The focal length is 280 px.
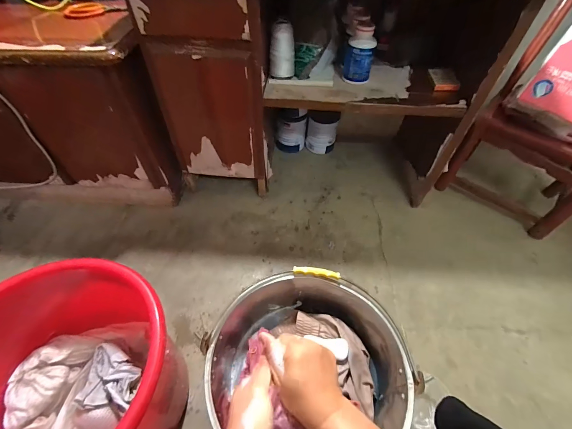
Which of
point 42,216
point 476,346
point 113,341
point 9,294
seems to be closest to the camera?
point 9,294

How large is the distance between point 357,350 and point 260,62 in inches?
26.69

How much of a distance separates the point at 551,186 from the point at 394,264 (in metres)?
0.722

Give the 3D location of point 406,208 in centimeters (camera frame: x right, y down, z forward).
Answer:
(43.4, -2.3, 102.2)

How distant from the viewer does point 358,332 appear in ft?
1.946

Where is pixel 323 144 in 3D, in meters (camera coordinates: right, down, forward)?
(0.153, -0.292, 1.173)

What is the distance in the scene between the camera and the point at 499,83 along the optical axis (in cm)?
92.1

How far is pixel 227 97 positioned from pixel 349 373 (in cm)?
68.8

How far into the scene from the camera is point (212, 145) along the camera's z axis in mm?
862

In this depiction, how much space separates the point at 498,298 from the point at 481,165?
0.583 meters

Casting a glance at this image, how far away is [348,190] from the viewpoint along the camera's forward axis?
1080mm

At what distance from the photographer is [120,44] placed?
625 mm

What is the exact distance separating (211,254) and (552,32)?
120.1cm

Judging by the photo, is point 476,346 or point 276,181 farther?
point 276,181

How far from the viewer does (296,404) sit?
0.312 meters

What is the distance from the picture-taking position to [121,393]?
0.509 metres

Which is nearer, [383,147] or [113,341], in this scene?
[113,341]

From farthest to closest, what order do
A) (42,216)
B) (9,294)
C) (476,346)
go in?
(42,216) > (476,346) > (9,294)

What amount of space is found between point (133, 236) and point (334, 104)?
750mm

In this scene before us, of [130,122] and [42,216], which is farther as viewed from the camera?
[42,216]

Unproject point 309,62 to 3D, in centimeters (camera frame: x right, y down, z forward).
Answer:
(6.5, -42.6, 79.2)

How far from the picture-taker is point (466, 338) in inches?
29.84

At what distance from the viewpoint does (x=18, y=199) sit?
1.034m
